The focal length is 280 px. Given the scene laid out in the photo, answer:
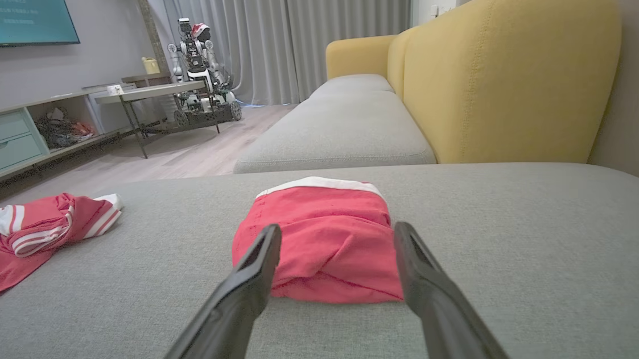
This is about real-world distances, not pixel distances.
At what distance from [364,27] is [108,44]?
8.925 feet

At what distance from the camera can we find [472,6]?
0.588 meters

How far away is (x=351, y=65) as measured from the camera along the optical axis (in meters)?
2.773

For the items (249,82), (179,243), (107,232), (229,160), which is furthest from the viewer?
(249,82)

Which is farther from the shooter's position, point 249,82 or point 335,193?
point 249,82

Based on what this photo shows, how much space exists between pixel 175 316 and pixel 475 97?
2.050ft

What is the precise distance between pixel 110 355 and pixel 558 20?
78.7 cm

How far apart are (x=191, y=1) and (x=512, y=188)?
4376mm

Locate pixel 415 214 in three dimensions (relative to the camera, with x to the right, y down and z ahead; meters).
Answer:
(0.121, 0.044, 0.349)

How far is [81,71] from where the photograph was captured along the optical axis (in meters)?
2.523

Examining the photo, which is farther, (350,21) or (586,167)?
(350,21)

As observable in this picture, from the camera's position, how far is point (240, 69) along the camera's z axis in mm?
3875

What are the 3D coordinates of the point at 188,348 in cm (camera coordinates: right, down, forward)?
(-2.9, 3.7, 6.2)

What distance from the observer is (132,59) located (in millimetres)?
3083

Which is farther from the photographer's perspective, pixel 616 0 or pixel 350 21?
pixel 350 21

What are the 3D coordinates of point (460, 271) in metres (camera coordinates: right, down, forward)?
(0.133, 0.087, 0.259)

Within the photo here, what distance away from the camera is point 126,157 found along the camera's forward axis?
7.523 ft

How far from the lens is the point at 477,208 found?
13.80 inches

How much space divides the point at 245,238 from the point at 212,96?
2.922 metres

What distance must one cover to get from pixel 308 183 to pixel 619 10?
652 mm

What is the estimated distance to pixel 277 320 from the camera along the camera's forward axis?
9.59 inches

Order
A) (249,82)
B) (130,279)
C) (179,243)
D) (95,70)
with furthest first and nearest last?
1. (249,82)
2. (95,70)
3. (179,243)
4. (130,279)

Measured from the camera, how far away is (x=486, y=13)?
0.529m
